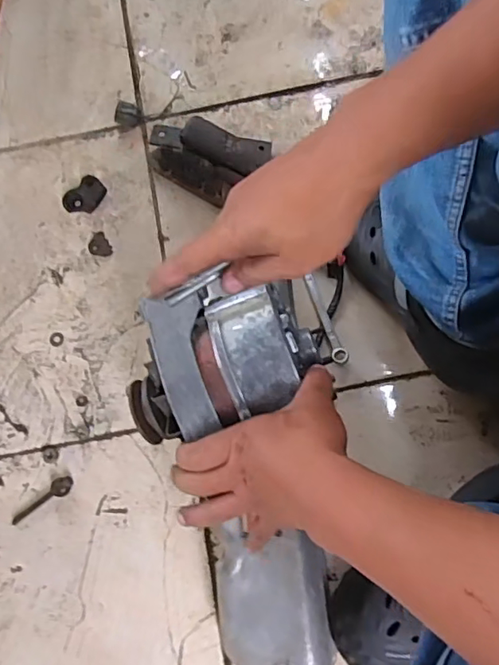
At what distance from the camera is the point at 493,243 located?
0.44m

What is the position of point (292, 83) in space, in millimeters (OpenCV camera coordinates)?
(59, -341, 720)

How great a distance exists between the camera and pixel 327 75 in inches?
28.11

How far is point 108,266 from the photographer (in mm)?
677

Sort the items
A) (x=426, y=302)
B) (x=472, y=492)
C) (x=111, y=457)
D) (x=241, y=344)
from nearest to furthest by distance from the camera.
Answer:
(x=241, y=344)
(x=426, y=302)
(x=472, y=492)
(x=111, y=457)

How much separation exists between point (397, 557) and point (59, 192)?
2.016 feet

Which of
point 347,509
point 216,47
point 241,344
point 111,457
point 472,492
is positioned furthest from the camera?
point 216,47

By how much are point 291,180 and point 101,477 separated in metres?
0.46

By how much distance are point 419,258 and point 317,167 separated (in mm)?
247

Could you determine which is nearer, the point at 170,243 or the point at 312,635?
the point at 312,635

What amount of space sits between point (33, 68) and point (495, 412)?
29.47 inches

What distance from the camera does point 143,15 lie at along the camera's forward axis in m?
0.75

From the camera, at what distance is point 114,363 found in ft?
2.13

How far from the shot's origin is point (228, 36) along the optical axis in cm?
73.6

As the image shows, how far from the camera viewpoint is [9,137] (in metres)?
0.72

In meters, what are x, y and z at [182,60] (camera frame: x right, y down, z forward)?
(-0.093, -0.377, 0.734)

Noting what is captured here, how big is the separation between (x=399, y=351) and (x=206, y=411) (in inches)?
12.08

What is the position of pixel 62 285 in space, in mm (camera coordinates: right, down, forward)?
(-234, -60, 675)

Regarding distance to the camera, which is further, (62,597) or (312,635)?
(62,597)

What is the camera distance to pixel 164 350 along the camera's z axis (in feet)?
1.39

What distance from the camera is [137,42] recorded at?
2.446 feet

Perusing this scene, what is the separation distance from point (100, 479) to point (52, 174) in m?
0.40

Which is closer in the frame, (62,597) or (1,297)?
(62,597)
